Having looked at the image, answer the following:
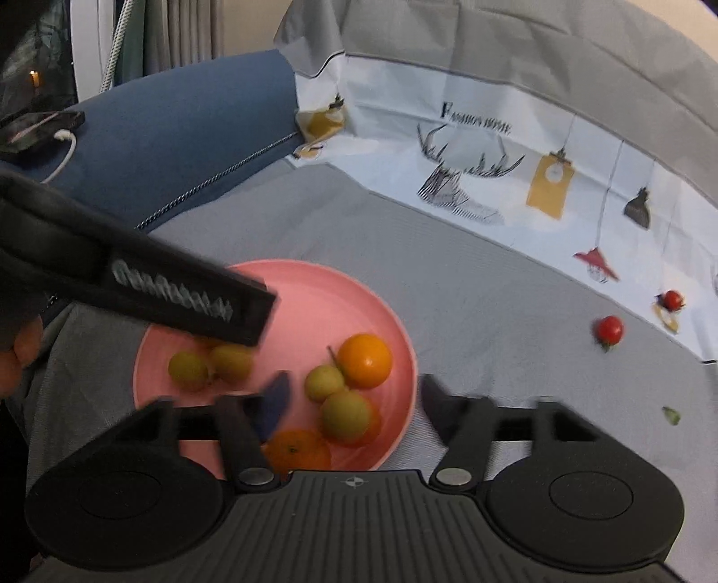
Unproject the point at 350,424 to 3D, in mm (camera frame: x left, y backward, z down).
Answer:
(3, -186, 72)

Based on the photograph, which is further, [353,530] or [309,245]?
[309,245]

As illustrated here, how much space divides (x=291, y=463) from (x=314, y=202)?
30.2cm

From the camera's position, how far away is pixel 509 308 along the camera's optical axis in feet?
1.025

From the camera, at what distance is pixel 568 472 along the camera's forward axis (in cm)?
5.1

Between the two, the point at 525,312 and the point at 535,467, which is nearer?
the point at 535,467

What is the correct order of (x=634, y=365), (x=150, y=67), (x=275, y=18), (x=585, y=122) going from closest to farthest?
(x=634, y=365), (x=585, y=122), (x=150, y=67), (x=275, y=18)

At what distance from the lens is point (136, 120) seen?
247mm

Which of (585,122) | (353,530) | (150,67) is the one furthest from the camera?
(150,67)

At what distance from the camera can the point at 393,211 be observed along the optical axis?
0.403 m

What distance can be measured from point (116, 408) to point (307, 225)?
262 mm

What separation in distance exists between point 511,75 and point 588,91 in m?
0.128

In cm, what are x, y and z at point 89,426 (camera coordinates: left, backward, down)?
(19.7, -17.7, 9.3)

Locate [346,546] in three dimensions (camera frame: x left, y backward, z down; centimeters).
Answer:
(0.1, -4.1, 3.7)

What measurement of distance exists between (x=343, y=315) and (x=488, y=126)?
39.3 cm

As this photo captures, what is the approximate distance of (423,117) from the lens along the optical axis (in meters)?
0.491

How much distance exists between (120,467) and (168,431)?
0.065ft

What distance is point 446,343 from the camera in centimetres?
27.7

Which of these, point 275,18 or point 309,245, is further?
point 275,18

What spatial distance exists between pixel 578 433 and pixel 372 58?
57.4 centimetres

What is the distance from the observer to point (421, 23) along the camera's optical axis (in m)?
0.396

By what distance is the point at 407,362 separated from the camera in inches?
9.06

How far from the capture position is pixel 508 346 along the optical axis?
280 millimetres
